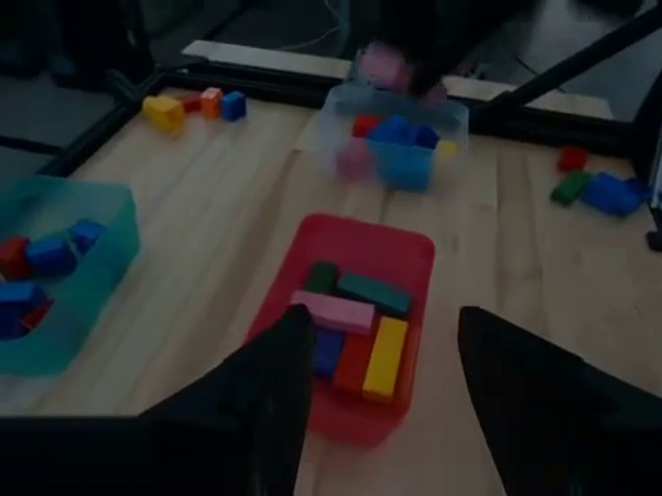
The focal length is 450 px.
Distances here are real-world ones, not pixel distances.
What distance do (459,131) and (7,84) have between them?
275.6 cm

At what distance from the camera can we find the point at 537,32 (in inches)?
124.45

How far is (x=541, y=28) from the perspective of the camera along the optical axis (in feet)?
10.550

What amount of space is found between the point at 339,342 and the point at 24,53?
9.487 feet

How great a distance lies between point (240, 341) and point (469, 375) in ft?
1.092

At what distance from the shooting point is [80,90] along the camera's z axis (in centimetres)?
243.5

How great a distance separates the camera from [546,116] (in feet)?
2.180

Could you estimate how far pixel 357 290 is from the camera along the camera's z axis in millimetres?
425

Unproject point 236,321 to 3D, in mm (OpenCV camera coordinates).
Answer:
(-88, 69, 420)

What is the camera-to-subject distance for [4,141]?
2.087 meters

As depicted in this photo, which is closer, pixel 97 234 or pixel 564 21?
pixel 97 234

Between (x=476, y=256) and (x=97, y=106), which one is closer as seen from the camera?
(x=476, y=256)

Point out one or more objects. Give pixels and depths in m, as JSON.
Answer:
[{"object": "tub", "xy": [350, 262], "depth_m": 0.449}]

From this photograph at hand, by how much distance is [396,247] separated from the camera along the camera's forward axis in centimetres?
42.5

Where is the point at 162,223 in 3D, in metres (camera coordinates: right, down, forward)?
(-0.189, -0.027, 0.509)

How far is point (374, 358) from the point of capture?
374 mm

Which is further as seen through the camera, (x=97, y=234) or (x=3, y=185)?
(x=3, y=185)

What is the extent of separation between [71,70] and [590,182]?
2655 mm
